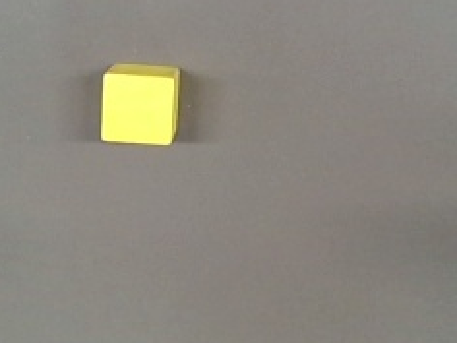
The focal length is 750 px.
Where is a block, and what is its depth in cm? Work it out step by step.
Pixel: (136, 109)
Opposite edges: (99, 102), (178, 106)
Size in the image = √((178 − 99)² + (106 − 102)²) = 79 px
True size ≈ 5.5 cm
Distance = focal length × true size / size in the image = 750 × 5.5 / 79 = 52.2 cm
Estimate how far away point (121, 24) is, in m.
0.56
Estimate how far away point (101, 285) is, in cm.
60.1
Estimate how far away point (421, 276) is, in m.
0.59
